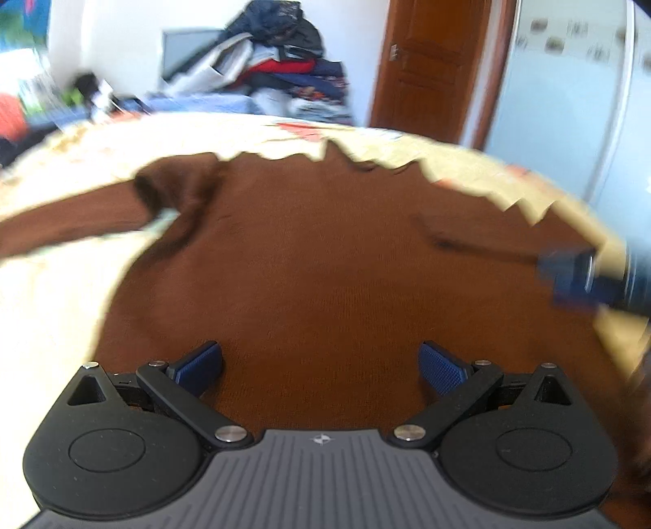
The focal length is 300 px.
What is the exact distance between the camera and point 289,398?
0.136m

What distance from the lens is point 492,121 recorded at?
1.296 m

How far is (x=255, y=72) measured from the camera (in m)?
1.607

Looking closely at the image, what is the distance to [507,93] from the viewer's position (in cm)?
115.9

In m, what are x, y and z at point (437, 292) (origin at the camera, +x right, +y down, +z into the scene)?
(0.084, 0.014, 0.212)

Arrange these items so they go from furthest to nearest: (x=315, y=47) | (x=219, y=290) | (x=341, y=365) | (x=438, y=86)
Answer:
(x=438, y=86) → (x=315, y=47) → (x=219, y=290) → (x=341, y=365)

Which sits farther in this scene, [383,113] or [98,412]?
[383,113]

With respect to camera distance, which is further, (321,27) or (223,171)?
(321,27)

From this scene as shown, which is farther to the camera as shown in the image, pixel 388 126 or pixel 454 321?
pixel 388 126

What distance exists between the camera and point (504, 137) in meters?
1.238

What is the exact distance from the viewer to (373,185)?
34.8cm

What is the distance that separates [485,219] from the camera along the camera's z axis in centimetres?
32.7

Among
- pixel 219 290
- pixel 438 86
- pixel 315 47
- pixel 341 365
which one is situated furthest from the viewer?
pixel 438 86

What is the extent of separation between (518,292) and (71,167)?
58.8cm

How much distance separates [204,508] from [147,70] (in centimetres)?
293.5

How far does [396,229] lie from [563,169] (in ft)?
3.672

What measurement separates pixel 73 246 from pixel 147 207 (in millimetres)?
77

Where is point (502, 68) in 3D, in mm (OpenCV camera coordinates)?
(942, -1062, 1116)

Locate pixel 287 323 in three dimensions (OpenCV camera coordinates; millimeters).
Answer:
(-20, 29, 171)

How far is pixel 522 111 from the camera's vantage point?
3.511 ft

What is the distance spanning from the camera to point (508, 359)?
16.8 centimetres

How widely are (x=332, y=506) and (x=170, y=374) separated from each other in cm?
7.5

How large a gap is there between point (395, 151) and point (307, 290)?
0.429 meters
